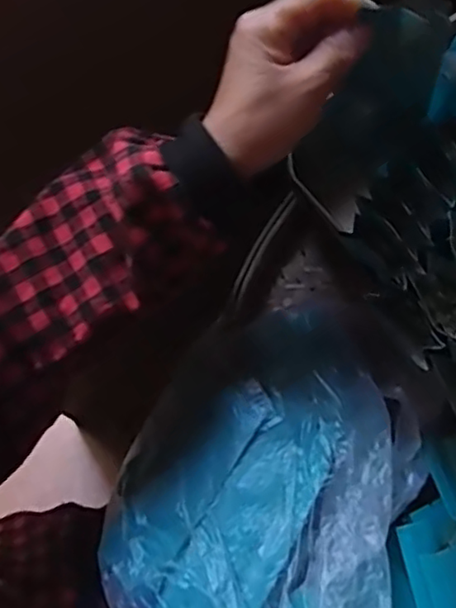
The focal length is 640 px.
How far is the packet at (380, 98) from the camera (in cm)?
40.3
